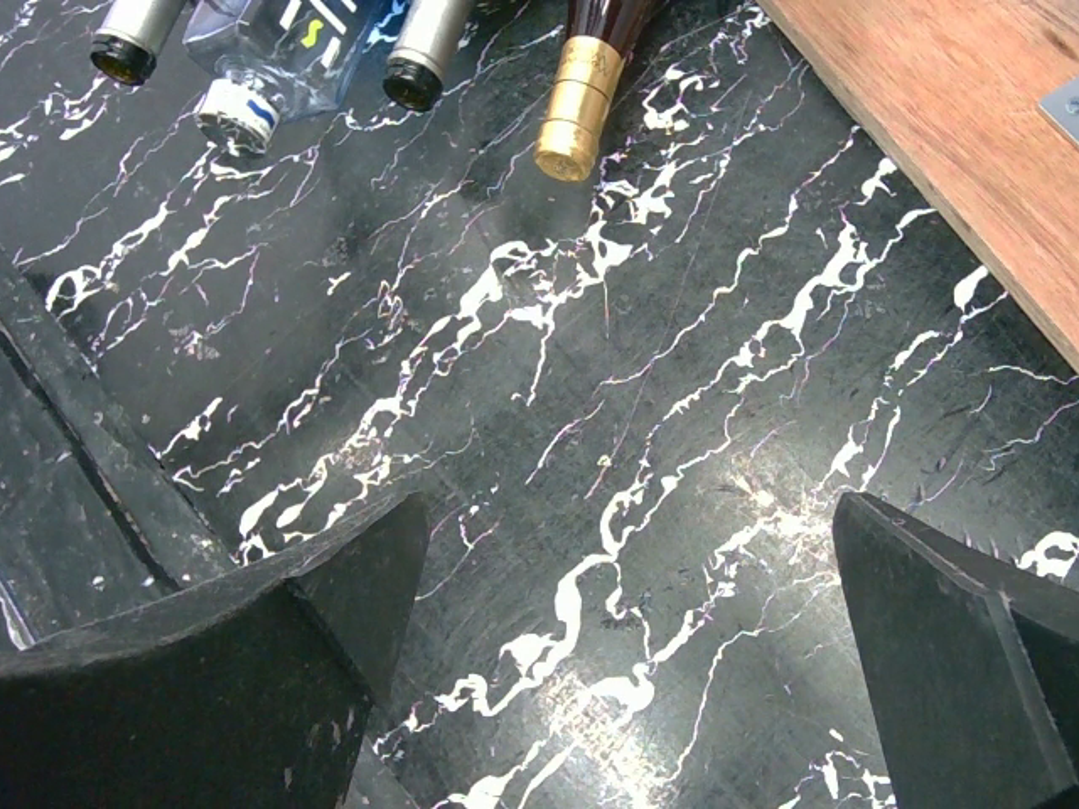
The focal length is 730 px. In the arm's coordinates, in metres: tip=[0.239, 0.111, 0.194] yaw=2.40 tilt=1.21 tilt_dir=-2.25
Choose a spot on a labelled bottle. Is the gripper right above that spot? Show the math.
Labelled bottle: at (425, 42)
Where the gripper would land: (694, 589)
Error right in the picture ≈ -0.120 m
Error up in the picture ≈ 0.259 m
Picture right, in the arm's axes = (cos(yaw), sin(yaw)) = (cos(2.40), sin(2.40)) = (-0.737, 0.675)
Picture up, in the arm's axes = (-sin(yaw), cos(yaw)) = (-0.675, -0.737)
Move = error right × picture right + error up × picture up = -0.120 × (-0.737, 0.675) + 0.259 × (-0.675, -0.737) = (-0.086, -0.272) m
Target = tip + move = (0.239, 0.111) + (-0.086, -0.272) = (0.153, -0.161) m
Distance to move = √((-0.086)² + (-0.272)²) = 0.285 m
Lined up (within 0.02 m)? 0.285 ≥ 0.02, so no
